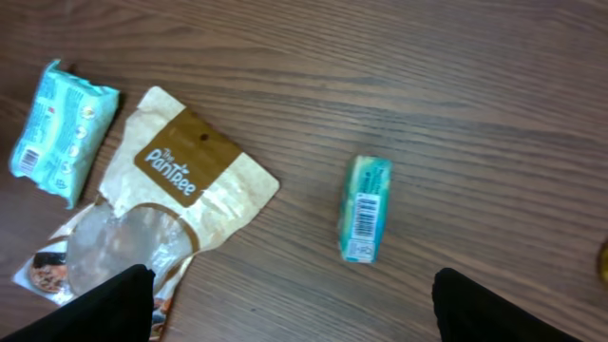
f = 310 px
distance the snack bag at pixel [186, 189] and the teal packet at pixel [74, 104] about 13.8cm
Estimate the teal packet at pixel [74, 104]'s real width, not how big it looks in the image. about 7.3cm
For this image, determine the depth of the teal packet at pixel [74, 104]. about 27.8cm
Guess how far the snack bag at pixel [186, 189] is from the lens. about 25.3cm
